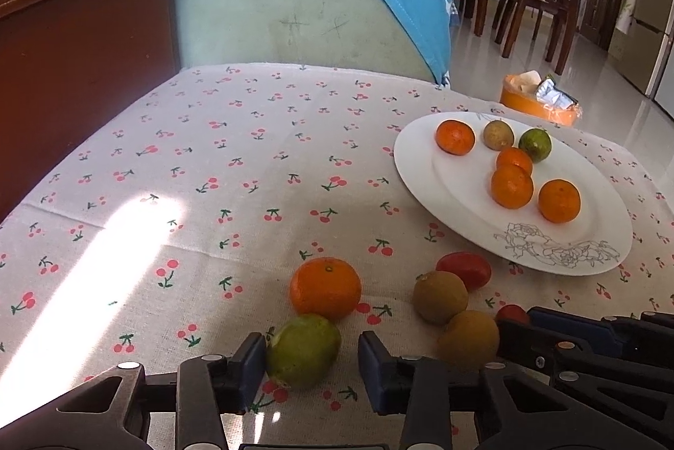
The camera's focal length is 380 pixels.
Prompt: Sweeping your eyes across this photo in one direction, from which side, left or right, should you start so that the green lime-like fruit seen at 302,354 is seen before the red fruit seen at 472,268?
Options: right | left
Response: left

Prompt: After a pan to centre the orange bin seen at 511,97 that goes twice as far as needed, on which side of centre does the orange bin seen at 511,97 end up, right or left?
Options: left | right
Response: left

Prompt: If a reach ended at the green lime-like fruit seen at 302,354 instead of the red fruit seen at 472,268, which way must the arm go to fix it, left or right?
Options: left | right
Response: right

